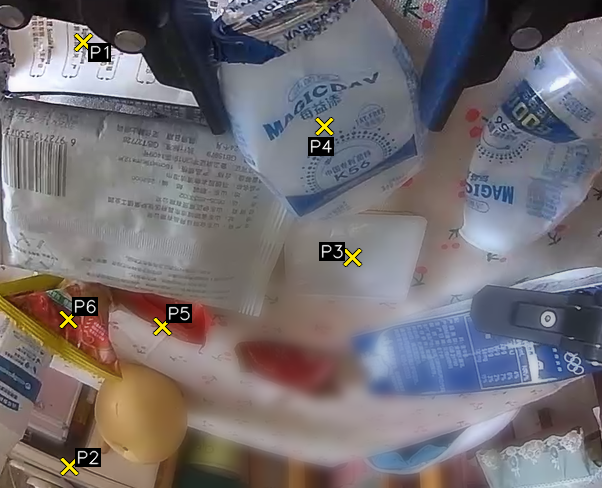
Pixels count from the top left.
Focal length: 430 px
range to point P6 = 20 cm.
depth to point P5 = 24 cm.
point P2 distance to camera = 101 cm.
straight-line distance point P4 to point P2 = 134 cm.
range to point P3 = 21 cm.
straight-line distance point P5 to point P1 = 17 cm.
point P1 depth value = 12 cm.
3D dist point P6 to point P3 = 15 cm.
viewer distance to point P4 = 11 cm.
